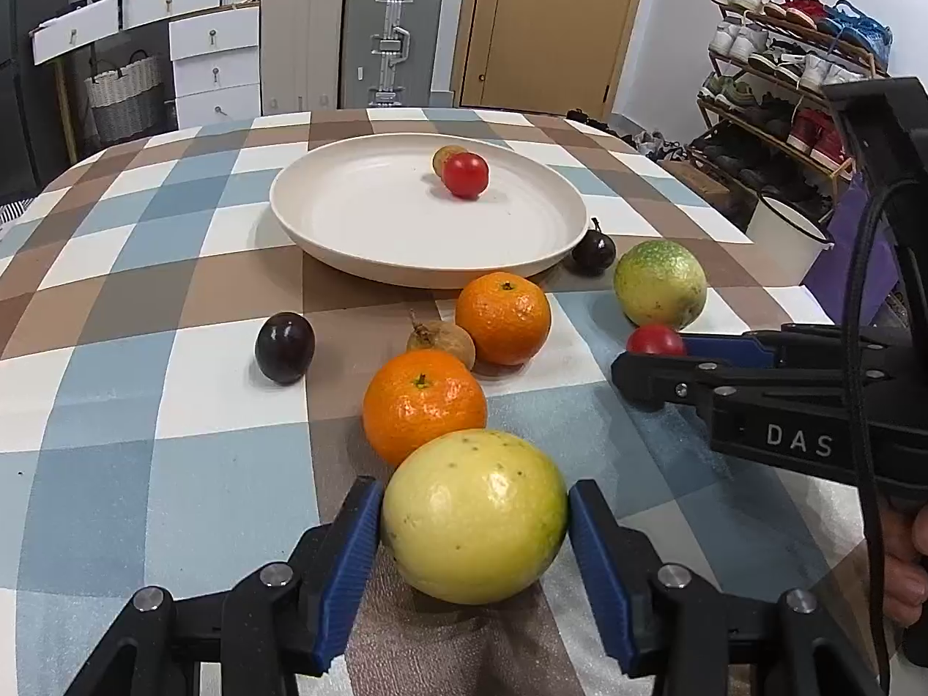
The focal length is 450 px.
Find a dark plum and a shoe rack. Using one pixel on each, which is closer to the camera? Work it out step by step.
Dark plum: at (285, 346), depth: about 18.9 cm
Shoe rack: at (781, 95), depth: about 126.5 cm
Compare the depths: 18.9 < 126.5
Answer: dark plum
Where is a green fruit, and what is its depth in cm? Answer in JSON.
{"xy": [661, 283], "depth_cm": 23.3}
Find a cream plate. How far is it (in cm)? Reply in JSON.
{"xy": [357, 220], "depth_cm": 30.4}
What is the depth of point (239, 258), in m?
0.264
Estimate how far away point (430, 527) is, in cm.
9.7
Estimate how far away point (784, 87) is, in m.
1.151
